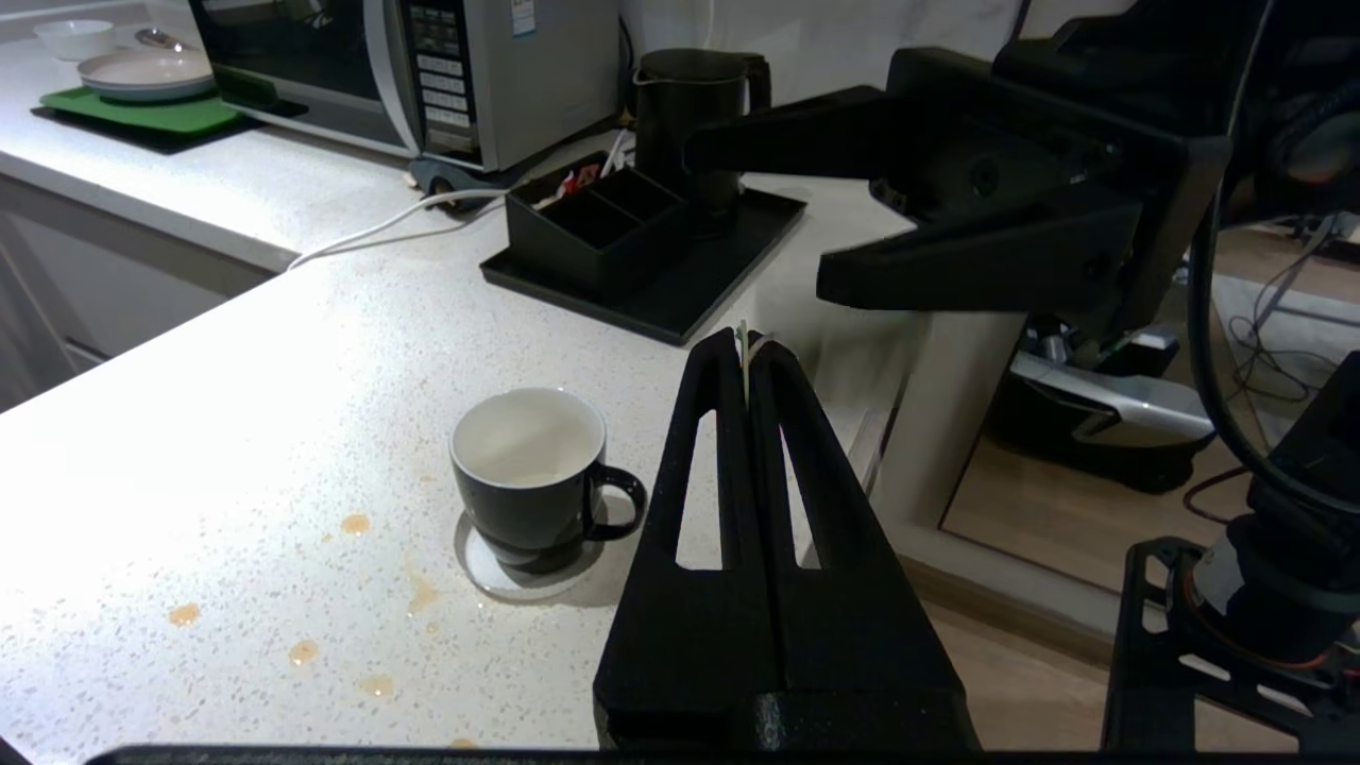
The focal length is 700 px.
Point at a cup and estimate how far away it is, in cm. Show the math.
Position in the image: (526, 442)
Edges: (502, 394), (581, 550)
Size in the image = √((581 − 502)² + (550 − 394)²) = 175 px
True size ≈ 11.1 cm
Distance from the camera = focal length × true size ÷ size in the image = 700 × 11.1 ÷ 175 = 44.4 cm
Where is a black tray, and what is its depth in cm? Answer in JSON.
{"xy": [667, 309], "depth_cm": 69.0}
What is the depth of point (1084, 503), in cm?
173.9
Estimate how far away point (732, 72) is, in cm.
74.0
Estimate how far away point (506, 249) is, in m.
0.729
